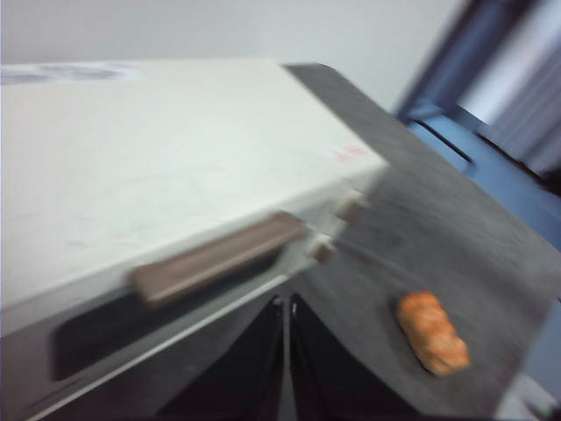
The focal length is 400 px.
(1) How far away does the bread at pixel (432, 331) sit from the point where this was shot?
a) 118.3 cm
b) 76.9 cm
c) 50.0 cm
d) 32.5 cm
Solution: c
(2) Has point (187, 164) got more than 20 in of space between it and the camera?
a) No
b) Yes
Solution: a
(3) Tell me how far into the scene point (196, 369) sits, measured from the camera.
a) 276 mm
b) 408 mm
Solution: b
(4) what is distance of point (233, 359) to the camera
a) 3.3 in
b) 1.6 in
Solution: a
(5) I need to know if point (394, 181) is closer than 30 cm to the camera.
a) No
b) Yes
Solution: a
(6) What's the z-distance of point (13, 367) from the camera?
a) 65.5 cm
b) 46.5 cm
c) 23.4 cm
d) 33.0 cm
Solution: c
